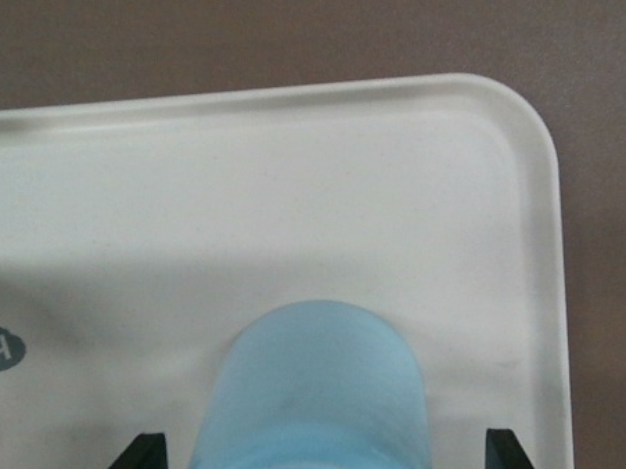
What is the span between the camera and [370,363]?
0.154 metres

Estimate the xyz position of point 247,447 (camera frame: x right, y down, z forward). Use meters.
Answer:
(-0.013, 0.044, 0.111)

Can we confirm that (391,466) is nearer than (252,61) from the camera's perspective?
Yes

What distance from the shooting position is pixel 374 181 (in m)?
0.182

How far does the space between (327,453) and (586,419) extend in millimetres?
131

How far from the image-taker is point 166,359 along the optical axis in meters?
0.190

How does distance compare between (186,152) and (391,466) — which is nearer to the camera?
(391,466)

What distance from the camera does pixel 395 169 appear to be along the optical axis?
182mm

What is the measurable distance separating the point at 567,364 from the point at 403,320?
0.200ft

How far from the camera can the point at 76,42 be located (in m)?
0.185

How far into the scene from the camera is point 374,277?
185mm

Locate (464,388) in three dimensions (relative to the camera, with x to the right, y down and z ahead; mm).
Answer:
(54, 55, 186)

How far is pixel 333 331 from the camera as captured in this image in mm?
168

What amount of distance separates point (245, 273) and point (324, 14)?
0.092 metres

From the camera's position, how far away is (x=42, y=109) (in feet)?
0.605

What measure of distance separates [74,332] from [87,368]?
1.3 cm

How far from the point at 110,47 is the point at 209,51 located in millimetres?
33

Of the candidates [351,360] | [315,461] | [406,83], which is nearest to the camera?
[315,461]

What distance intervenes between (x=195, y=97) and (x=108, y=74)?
31 millimetres

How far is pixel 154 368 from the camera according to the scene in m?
0.190

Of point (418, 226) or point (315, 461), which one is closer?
point (315, 461)

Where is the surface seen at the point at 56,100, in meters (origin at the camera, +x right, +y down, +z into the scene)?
(-0.085, -0.045, 0.187)

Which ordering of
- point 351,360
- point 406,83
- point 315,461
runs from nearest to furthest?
point 315,461 → point 351,360 → point 406,83
